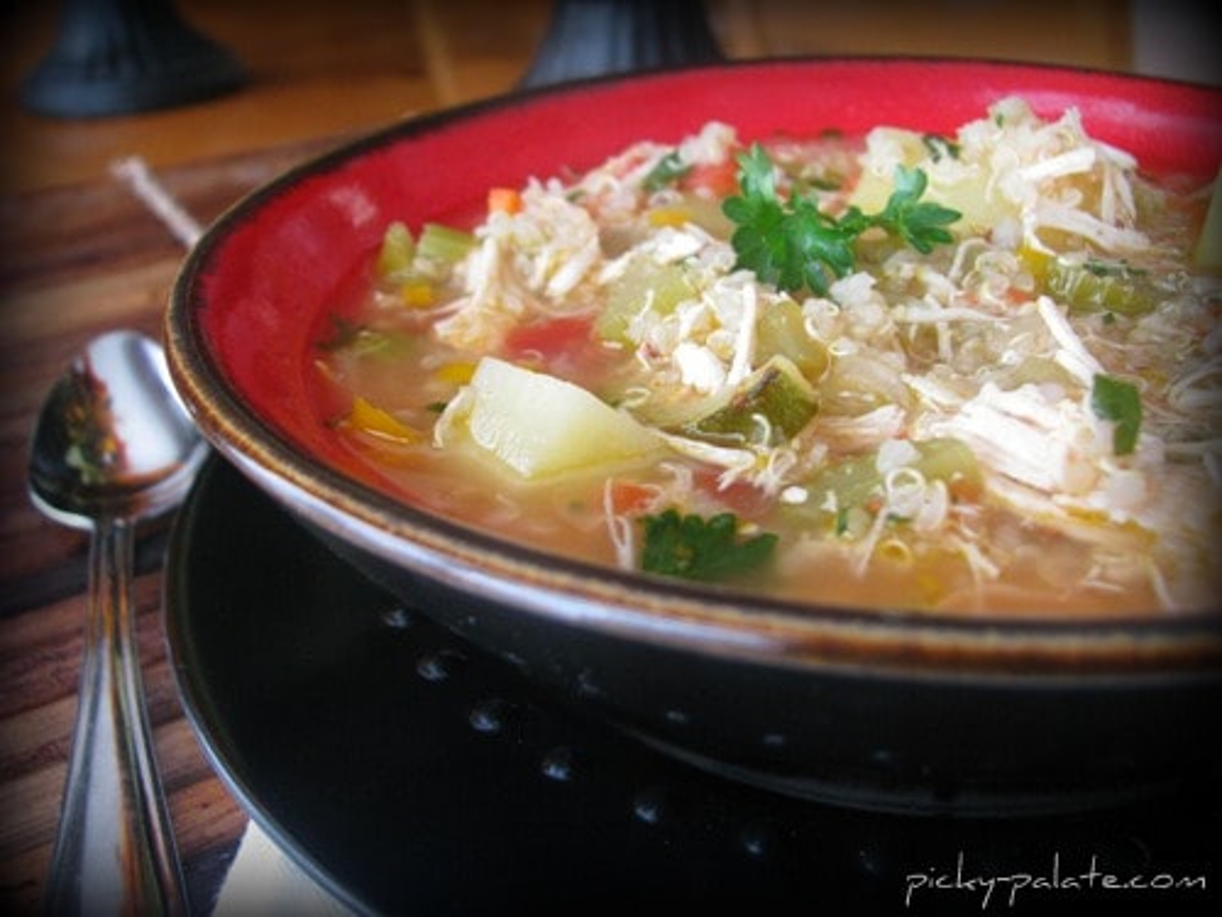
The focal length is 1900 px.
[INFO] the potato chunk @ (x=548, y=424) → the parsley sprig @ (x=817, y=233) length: 0.06 m
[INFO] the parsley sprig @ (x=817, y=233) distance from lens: 0.32 m
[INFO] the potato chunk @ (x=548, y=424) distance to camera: 0.29 m
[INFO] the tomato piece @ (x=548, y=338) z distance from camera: 0.34 m
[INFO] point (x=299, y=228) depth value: 0.35 m
